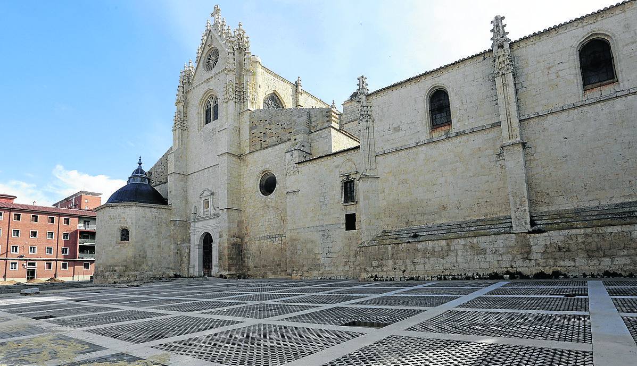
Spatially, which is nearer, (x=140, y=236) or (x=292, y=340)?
(x=292, y=340)

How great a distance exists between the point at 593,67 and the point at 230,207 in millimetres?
20621

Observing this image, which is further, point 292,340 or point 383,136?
point 383,136

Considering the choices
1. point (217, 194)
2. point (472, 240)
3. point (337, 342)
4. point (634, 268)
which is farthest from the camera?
point (217, 194)

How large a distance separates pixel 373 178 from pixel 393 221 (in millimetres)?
2253

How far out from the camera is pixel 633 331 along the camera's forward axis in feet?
13.5

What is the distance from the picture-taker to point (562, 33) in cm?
1405

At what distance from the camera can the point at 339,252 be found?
1934 centimetres

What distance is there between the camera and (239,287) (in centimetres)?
1538

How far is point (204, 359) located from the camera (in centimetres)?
378

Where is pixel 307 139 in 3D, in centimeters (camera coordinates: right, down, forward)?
(-67, -273, 2381)

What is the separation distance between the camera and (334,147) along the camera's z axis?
2323 cm

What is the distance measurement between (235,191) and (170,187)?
273 inches

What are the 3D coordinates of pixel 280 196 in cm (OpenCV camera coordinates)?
(-235, 83, 2372)

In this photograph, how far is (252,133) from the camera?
26750 mm

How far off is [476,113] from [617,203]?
585 centimetres

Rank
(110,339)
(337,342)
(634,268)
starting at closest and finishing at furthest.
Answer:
(337,342) < (110,339) < (634,268)

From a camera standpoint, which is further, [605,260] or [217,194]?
[217,194]

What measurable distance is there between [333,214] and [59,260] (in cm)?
4191

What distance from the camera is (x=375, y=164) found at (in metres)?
18.2

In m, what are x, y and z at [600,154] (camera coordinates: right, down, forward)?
(9.39, -0.96, 12.68)

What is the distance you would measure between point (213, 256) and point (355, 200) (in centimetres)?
1212

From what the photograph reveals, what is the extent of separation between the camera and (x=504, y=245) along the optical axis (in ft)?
42.9
